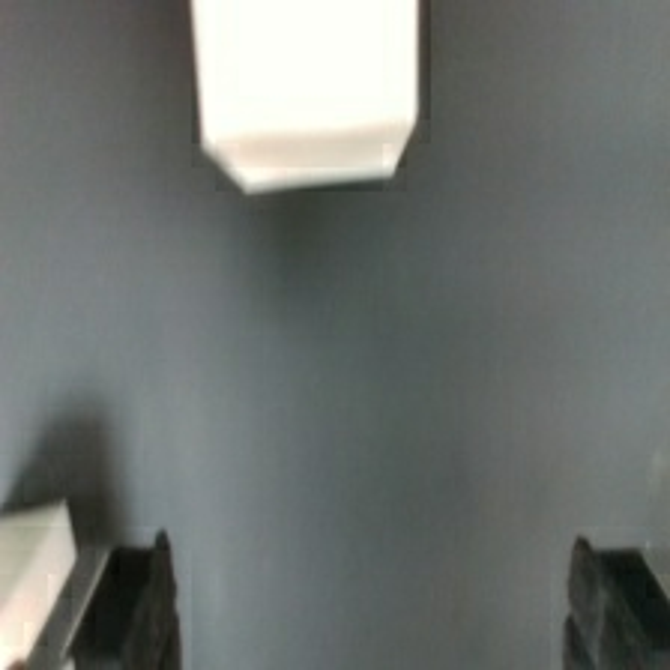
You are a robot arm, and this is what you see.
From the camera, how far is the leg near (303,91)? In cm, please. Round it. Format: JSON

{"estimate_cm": 8}

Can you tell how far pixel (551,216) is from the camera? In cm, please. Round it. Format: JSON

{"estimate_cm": 12}

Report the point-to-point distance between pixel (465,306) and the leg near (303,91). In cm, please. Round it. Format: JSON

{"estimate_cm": 6}

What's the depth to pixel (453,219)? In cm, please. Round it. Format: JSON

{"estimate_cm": 12}

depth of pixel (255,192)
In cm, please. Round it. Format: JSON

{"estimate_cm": 12}

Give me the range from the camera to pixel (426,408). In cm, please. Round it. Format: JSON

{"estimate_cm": 12}

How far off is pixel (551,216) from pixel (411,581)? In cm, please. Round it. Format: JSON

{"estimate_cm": 7}

